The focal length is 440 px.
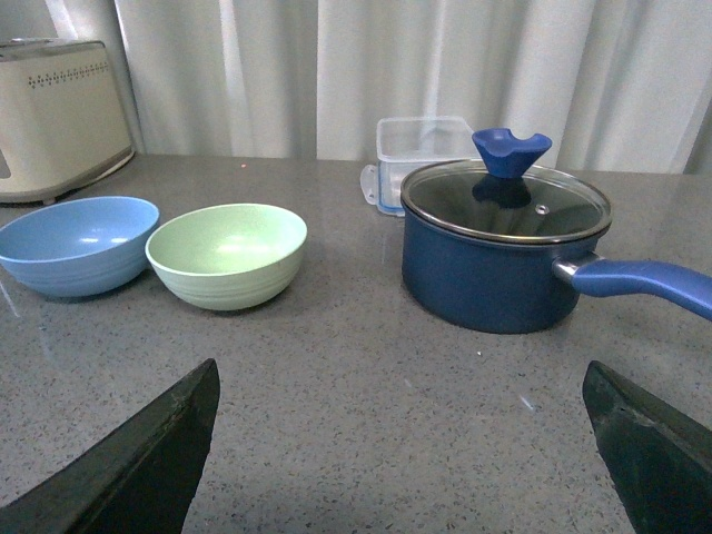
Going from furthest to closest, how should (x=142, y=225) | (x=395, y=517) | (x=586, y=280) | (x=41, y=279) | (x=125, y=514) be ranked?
(x=142, y=225)
(x=41, y=279)
(x=586, y=280)
(x=395, y=517)
(x=125, y=514)

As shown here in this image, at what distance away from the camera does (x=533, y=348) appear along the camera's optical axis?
0.343 m

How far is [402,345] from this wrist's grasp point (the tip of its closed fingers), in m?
0.250

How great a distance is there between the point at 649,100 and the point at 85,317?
0.793m

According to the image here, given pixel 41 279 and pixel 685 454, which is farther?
pixel 41 279

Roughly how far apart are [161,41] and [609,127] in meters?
0.713

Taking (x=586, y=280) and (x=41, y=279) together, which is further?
(x=41, y=279)

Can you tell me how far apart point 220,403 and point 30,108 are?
0.477 metres

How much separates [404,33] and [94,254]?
1.706ft

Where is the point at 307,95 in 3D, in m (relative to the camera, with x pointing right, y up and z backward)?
(-0.078, 0.284, -0.706)

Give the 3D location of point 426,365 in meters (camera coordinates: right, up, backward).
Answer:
(0.052, -0.069, -0.327)

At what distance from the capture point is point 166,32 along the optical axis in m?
0.668

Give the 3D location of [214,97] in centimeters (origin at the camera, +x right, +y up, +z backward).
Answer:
(-23.4, 28.8, -72.5)

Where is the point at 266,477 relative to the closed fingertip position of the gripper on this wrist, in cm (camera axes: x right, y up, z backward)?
(-5.8, -9.3, -14.8)

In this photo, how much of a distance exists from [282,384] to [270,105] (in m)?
0.531

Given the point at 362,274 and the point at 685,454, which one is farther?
the point at 362,274

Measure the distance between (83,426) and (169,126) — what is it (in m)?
0.599

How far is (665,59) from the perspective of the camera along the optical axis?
632mm

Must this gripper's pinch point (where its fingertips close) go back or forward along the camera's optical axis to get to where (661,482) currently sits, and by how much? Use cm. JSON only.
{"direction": "back", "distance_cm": 2.2}

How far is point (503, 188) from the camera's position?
1.188ft

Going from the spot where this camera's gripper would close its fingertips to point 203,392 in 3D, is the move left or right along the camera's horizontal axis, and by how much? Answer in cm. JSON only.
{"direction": "left", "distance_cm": 3.9}

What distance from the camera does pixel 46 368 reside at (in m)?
0.324

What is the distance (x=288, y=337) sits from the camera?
13.94 inches

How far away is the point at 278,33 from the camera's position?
647 millimetres

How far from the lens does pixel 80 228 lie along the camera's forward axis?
1.480 feet

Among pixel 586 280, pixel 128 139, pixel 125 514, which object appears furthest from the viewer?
pixel 128 139

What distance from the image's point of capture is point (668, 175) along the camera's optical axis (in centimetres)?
70.2
